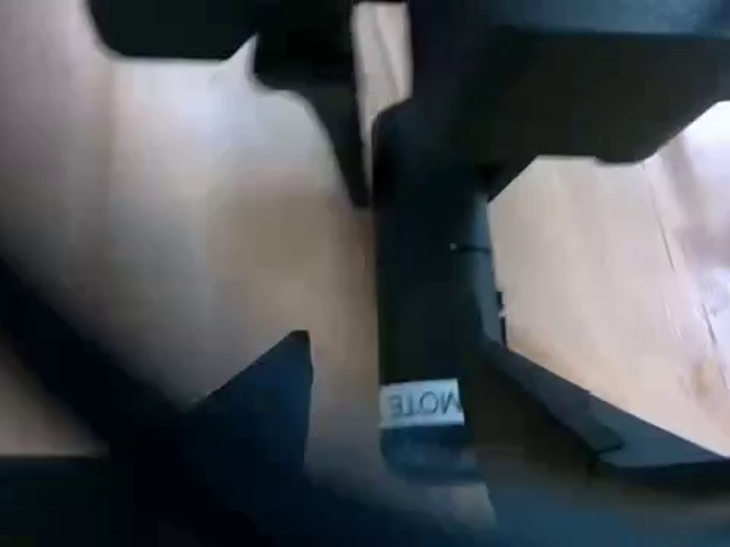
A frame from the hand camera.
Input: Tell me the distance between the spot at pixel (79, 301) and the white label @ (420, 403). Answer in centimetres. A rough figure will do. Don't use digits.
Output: Thirteen centimetres
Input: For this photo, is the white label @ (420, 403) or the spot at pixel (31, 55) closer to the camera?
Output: The white label @ (420, 403)
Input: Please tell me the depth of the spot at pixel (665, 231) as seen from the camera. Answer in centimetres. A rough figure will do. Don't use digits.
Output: Twenty-one centimetres
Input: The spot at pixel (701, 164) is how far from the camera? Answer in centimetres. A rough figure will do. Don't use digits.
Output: Twenty-two centimetres
